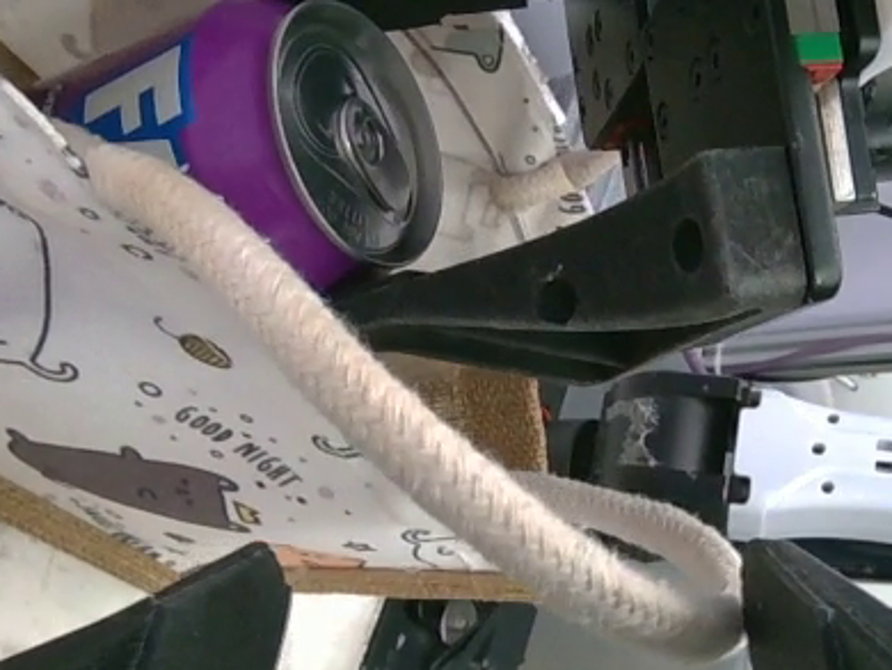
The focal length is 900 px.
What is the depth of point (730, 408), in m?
0.423
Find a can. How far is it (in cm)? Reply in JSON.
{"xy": [289, 108], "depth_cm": 16.4}
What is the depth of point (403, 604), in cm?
44.4
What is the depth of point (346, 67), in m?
0.180
